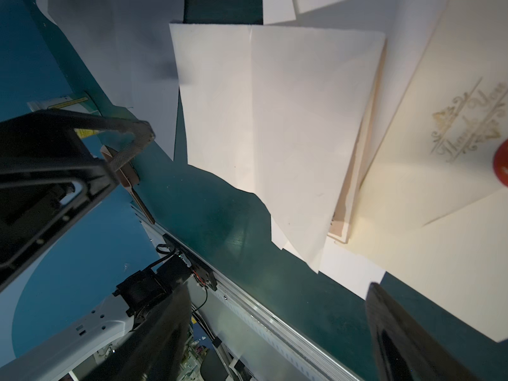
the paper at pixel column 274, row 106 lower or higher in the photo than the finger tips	higher
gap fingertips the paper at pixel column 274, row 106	4.6 in
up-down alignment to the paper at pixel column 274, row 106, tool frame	up by 2.4 in
